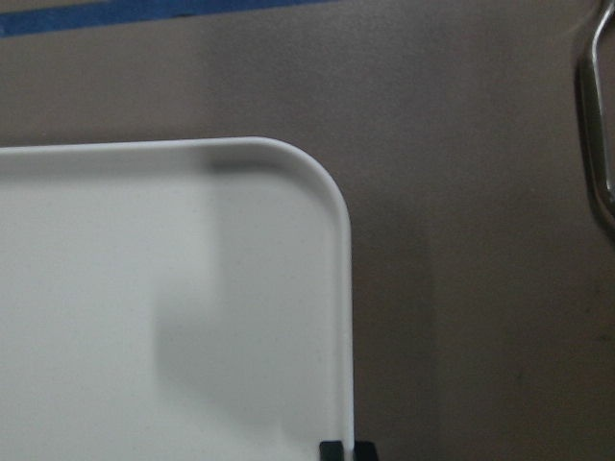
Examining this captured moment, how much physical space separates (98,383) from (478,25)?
0.653 feet

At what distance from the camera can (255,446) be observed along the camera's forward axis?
0.17 metres

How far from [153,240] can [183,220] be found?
0.01 meters

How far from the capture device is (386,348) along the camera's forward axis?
6.54 inches

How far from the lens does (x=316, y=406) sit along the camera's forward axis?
6.53 inches

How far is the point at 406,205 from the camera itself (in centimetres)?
16.7

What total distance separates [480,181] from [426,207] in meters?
0.02

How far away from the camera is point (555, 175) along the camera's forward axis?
0.535 feet

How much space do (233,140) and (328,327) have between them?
79mm

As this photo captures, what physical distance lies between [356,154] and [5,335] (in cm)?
15.5

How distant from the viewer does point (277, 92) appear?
17.3 cm

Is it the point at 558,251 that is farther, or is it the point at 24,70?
the point at 24,70

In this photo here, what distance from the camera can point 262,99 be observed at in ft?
0.57

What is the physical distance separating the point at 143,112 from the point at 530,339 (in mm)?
171

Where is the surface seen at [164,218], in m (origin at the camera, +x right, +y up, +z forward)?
(-0.056, 0.004, 0.173)

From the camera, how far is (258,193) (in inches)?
6.76

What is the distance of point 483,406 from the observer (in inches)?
6.39

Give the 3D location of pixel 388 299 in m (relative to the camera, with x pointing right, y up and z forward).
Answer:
(0.030, -0.026, 0.167)

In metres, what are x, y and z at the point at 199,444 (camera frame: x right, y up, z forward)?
(-0.041, -0.081, 0.167)
